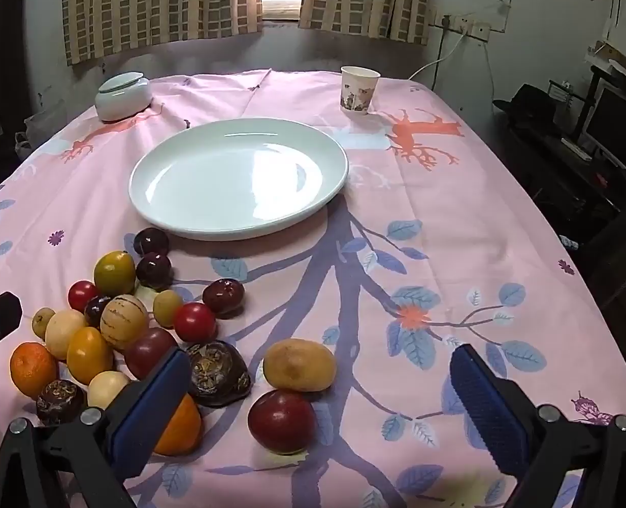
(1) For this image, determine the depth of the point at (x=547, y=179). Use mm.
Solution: Roughly 811 mm from the viewpoint.
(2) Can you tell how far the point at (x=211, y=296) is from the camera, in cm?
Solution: Maybe 22.0 cm.
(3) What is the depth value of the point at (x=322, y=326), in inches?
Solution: Its depth is about 9.1 in.
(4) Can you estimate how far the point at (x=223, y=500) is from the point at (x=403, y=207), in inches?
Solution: Around 12.6 in, point to point.
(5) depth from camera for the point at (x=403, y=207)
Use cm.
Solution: Roughly 33.7 cm from the viewpoint.
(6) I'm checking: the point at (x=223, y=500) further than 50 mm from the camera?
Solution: Yep.
